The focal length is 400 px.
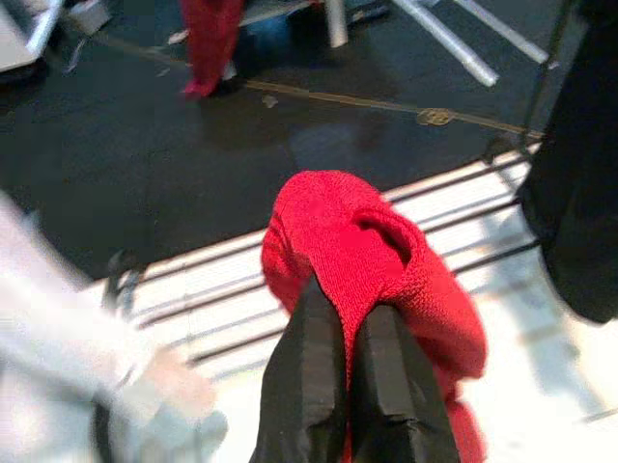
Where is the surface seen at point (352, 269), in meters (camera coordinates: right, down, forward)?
(0.008, 0.008, 0.082)

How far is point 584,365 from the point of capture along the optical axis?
70.2 cm

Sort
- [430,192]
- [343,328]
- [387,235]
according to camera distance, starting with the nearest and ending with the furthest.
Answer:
1. [343,328]
2. [387,235]
3. [430,192]

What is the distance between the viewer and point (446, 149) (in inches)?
41.40

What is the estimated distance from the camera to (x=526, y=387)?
0.697 m

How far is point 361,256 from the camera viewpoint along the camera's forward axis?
0.087 meters

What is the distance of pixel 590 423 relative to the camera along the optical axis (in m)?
0.656

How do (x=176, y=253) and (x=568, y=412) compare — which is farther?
(x=176, y=253)

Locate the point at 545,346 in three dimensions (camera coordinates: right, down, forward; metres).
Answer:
(0.435, 0.215, 0.734)

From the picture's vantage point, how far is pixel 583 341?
2.380 ft

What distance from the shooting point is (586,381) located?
688 mm

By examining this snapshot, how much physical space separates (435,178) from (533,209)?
277mm

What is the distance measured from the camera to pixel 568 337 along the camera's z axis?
0.735 meters

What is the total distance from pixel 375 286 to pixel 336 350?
0.017 m

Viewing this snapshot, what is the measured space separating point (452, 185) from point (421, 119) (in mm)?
283

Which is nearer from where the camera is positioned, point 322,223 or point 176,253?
point 322,223

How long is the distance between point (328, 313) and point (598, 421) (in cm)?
80.7

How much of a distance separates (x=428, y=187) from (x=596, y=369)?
0.497 metres

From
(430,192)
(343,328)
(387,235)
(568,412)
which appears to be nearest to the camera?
(343,328)

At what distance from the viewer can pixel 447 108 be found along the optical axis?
1154 mm

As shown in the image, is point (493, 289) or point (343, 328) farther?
point (493, 289)

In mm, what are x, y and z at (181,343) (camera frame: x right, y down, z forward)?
(-285, 244, 855)

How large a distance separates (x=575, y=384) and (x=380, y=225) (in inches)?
30.91
